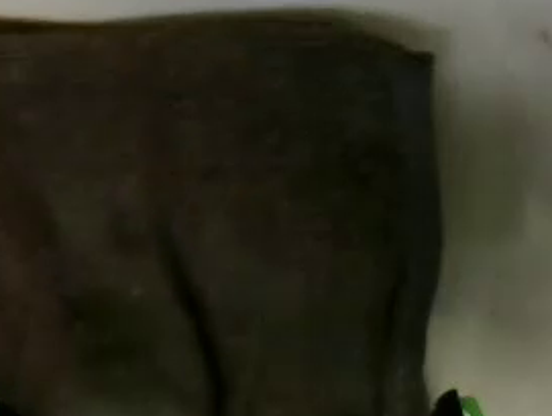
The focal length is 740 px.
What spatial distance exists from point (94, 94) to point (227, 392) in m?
0.076

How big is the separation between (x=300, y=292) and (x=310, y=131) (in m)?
0.037

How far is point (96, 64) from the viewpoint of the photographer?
0.154m

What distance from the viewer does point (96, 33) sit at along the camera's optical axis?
0.155m

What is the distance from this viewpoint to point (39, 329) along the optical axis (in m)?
0.179

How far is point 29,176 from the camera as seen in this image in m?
0.166

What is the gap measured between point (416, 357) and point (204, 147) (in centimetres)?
6.7

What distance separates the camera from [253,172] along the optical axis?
153 mm

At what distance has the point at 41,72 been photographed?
0.515ft

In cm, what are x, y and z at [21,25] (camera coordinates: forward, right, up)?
(16.5, -6.0, 4.3)

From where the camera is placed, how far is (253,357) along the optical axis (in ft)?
0.556

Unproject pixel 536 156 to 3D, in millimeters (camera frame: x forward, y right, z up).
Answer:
(154, 57, 11)

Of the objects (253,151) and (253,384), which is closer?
(253,151)

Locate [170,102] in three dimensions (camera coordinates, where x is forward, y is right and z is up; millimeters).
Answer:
(152, -22, 22)

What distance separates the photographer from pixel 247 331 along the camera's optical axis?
167 millimetres

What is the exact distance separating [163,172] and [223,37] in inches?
1.27

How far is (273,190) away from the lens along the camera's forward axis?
15.4 cm

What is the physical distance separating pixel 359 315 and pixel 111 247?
0.058 meters

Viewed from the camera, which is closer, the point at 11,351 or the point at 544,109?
the point at 544,109

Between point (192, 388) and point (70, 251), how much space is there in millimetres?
44

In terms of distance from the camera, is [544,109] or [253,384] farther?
[253,384]
